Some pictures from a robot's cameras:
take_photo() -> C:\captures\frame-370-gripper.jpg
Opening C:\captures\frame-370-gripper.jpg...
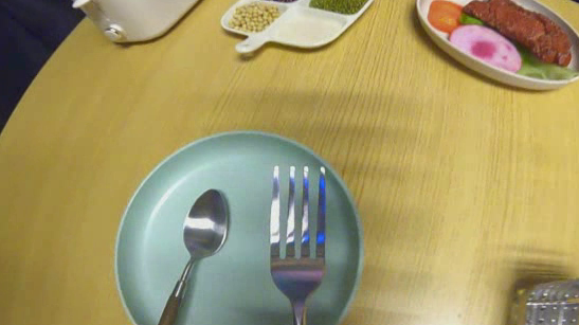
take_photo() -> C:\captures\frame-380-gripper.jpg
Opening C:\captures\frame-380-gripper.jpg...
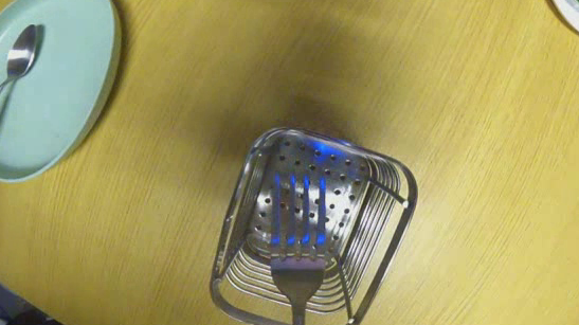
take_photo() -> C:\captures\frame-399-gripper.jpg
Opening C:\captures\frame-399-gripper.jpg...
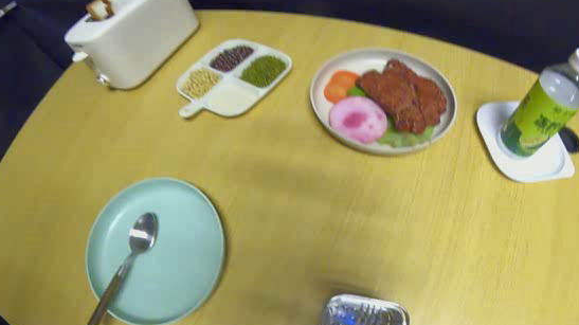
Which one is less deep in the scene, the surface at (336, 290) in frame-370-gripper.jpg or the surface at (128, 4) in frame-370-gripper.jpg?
the surface at (336, 290) in frame-370-gripper.jpg
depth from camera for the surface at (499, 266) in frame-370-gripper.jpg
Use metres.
0.216 meters
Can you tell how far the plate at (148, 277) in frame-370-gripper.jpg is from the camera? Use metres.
0.256 meters
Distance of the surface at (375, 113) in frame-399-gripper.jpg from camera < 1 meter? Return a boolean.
true
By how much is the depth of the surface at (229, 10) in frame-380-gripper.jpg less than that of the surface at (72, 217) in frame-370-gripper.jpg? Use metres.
0.077 meters
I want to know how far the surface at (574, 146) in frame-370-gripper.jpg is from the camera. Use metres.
0.246 meters
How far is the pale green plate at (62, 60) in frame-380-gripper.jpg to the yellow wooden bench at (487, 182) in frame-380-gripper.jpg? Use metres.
0.362 meters
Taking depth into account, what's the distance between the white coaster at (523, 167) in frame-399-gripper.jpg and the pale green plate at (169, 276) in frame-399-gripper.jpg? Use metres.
0.485 meters
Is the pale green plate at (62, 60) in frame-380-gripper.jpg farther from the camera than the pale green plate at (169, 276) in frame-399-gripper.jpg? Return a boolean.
false
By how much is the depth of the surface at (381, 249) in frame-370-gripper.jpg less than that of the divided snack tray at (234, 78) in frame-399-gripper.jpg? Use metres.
0.290 meters
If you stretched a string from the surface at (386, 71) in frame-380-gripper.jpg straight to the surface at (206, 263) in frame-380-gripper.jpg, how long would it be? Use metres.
0.210 meters
